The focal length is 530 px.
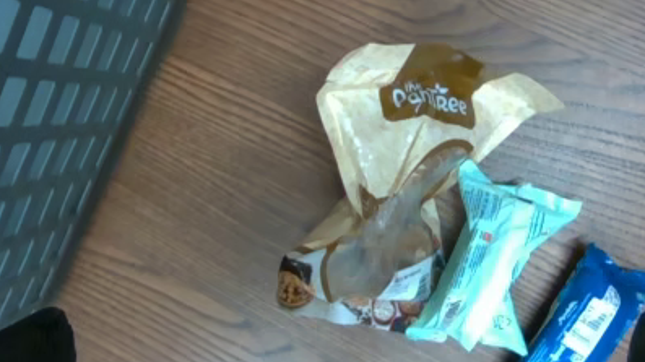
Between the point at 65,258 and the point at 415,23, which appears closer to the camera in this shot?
the point at 415,23

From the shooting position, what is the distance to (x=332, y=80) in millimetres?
281

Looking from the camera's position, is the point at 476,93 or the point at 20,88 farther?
the point at 476,93

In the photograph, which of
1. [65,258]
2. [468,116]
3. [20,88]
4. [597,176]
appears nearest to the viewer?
[20,88]

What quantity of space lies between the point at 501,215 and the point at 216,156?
21.6cm

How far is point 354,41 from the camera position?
386mm

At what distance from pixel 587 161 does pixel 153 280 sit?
1.119 ft

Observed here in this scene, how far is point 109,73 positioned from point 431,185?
0.213 meters

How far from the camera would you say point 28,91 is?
264 mm

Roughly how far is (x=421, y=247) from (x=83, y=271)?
281 mm

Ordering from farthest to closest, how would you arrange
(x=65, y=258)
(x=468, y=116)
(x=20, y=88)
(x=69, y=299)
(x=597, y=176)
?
1. (x=69, y=299)
2. (x=65, y=258)
3. (x=597, y=176)
4. (x=468, y=116)
5. (x=20, y=88)

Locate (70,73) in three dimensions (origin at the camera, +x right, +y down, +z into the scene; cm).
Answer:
(-13.7, -5.9, 29.0)

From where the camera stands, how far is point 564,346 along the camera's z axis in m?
0.337

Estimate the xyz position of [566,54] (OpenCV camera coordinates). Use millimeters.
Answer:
(170, -89, 357)

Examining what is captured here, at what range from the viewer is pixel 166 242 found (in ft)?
1.404

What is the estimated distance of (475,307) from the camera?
12.98 inches

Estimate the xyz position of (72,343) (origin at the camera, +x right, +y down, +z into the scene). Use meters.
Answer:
(-0.046, 0.030, 0.099)

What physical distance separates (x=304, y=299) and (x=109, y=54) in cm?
18.9

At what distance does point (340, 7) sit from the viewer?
386 millimetres

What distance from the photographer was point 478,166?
37.4cm

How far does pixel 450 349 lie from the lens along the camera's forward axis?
0.389m

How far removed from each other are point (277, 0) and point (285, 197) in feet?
0.489

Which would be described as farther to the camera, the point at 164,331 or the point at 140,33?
the point at 164,331
